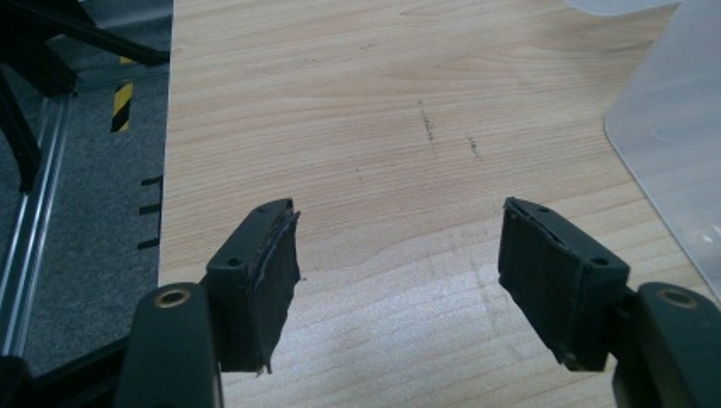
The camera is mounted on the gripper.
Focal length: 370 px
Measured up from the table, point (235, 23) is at 0.0 cm.
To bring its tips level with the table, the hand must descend 6.2 cm.
